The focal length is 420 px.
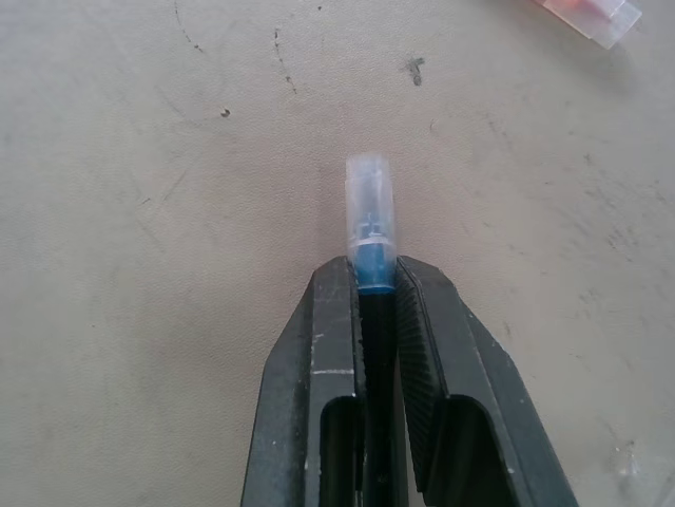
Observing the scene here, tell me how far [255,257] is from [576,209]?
8.7cm

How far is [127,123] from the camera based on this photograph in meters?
0.11

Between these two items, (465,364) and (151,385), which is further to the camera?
(151,385)

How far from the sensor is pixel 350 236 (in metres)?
0.10

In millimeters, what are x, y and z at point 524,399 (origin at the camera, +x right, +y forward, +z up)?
(27, 61, -21)

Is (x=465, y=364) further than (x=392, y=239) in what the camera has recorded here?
No

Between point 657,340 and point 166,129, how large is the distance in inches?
5.42

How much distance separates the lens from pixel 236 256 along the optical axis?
0.10m

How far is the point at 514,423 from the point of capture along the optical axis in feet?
0.19

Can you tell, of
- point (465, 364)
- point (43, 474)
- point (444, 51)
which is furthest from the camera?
point (444, 51)

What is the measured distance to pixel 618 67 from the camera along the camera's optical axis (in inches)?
4.83

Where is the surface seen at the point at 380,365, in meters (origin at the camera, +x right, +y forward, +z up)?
(0.008, 0.084, -0.022)

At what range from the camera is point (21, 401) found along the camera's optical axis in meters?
0.09

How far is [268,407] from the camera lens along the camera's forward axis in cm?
6.1

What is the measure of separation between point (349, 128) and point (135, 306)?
6.9 cm

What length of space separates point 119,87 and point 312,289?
8.1 cm

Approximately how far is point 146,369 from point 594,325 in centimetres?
11.0

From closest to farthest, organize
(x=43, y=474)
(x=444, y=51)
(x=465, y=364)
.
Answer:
(x=465, y=364) → (x=43, y=474) → (x=444, y=51)

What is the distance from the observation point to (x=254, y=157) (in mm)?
107

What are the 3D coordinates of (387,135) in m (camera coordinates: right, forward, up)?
(0.012, 0.111, 0.032)

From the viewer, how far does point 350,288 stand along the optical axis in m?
0.08

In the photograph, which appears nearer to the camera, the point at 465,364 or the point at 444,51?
the point at 465,364

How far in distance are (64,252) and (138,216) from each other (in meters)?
0.02
